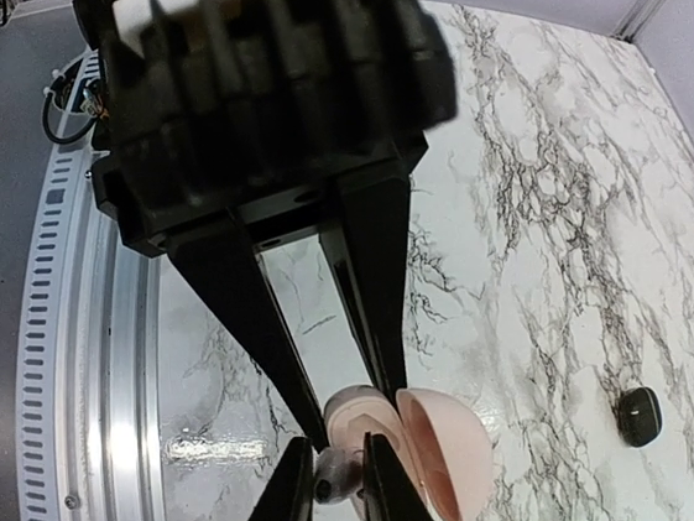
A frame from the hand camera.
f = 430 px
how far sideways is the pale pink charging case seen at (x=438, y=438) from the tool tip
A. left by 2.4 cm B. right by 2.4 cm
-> B
